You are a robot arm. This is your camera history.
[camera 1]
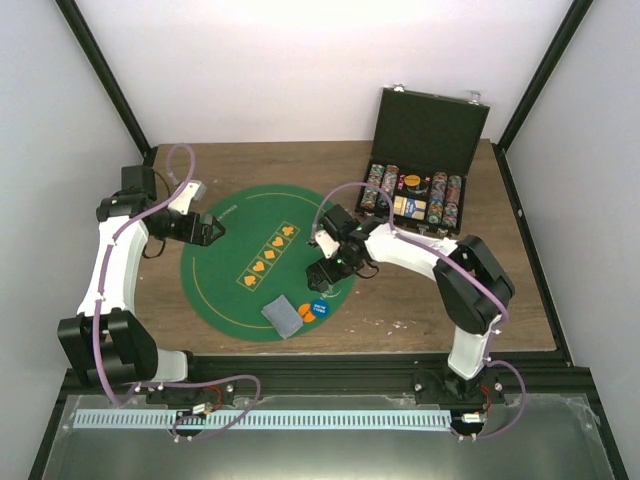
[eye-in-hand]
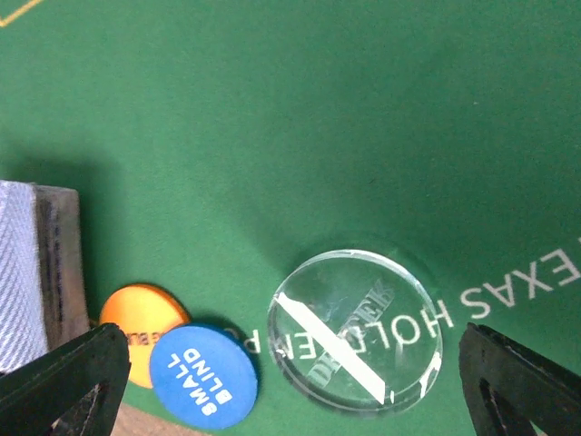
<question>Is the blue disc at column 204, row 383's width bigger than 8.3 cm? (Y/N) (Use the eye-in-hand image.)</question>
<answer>N</answer>
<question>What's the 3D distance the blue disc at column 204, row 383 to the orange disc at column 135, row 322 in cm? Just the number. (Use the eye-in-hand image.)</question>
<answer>4.1</answer>
